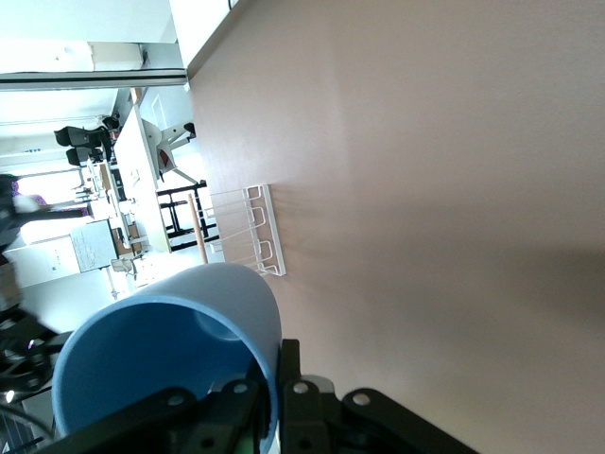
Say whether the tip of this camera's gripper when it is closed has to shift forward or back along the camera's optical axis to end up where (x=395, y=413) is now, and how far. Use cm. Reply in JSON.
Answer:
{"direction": "back", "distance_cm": 6.0}

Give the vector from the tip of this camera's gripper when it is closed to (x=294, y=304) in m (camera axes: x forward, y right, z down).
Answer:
(0.741, -0.015, 0.127)

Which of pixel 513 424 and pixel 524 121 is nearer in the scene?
pixel 524 121

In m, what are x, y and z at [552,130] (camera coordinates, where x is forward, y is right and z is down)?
(0.343, 0.234, -0.093)

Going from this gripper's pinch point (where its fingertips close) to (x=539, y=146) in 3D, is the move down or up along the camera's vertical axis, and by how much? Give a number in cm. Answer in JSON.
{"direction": "up", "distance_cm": 14.0}

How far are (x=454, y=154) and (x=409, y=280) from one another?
7.94 inches

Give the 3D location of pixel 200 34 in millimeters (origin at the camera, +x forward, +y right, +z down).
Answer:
(1010, -290, -540)

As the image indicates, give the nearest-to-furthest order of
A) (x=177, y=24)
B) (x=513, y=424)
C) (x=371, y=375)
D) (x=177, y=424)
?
(x=177, y=424)
(x=513, y=424)
(x=371, y=375)
(x=177, y=24)

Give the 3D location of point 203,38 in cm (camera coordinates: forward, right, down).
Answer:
(99.8, -27.8, -52.3)

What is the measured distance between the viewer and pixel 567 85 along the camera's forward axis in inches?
12.77

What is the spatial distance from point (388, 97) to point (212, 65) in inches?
26.36

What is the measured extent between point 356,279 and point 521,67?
0.413m

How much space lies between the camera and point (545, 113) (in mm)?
344

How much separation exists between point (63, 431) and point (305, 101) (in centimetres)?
62.7

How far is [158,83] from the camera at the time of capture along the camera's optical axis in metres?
1.164

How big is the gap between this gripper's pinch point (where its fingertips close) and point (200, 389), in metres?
0.060

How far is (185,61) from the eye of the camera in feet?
3.833

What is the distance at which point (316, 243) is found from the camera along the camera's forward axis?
751 mm

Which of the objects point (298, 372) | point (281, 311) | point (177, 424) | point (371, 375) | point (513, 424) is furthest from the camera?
point (281, 311)

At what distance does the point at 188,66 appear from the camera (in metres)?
1.155

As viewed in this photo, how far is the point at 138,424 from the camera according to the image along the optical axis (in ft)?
0.323

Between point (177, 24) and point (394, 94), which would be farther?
point (177, 24)

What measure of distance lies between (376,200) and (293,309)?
0.449m

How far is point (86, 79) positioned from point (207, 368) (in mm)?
1161

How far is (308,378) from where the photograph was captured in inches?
4.89

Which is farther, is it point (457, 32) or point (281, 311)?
point (281, 311)

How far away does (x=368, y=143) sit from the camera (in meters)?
0.557
